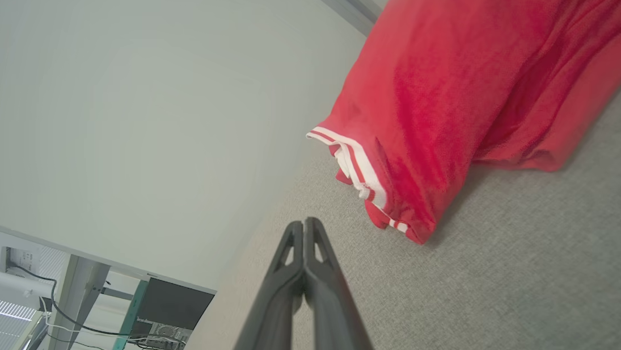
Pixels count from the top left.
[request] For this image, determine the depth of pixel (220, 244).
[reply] 32.6 inches
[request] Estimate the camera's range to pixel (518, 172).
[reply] 6.3 inches
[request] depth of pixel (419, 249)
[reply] 7.4 inches
